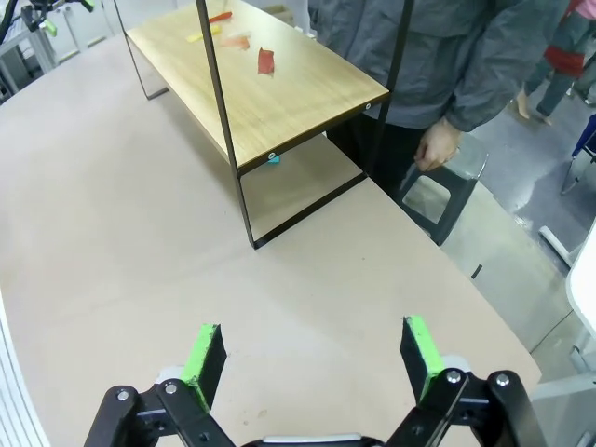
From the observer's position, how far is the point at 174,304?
0.398m

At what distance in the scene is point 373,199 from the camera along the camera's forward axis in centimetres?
47.9

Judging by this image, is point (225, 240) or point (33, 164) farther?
point (33, 164)

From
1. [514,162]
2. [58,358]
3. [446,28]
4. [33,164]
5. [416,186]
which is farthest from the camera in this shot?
[514,162]

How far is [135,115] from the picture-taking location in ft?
1.854

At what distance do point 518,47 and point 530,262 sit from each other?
4.434 ft

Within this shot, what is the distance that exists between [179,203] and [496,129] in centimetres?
196.3

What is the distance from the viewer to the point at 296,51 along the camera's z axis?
1.289 ft

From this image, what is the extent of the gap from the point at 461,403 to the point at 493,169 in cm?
184.3

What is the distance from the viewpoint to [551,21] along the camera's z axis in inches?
12.69

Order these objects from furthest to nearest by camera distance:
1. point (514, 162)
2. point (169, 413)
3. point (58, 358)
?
point (514, 162)
point (58, 358)
point (169, 413)

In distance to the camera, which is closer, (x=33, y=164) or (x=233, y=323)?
(x=233, y=323)

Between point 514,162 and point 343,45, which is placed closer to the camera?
point 343,45

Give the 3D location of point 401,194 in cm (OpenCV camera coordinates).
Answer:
(40.9, -15.3, 127.8)

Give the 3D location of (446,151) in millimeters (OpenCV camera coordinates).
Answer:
(300, -165, 620)

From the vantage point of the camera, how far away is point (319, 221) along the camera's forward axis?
0.460 meters

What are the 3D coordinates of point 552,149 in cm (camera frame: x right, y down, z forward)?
(165.9, -54.3, 169.0)

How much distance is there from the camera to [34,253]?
423 mm

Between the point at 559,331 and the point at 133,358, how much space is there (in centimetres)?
173.1

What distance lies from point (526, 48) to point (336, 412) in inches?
23.06

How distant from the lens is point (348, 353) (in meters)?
0.376

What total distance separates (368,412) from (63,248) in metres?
0.486

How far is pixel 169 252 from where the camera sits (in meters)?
0.432
